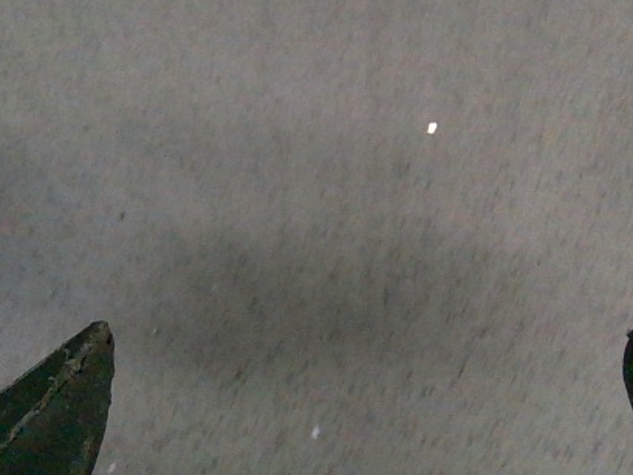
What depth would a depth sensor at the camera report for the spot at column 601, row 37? 35.6cm.
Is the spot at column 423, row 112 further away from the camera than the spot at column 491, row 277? Yes.
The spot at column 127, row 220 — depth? Estimated at 31.2cm.
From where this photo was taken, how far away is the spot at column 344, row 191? 31.3cm, roughly.
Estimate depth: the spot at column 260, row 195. Depth: 31.4cm.
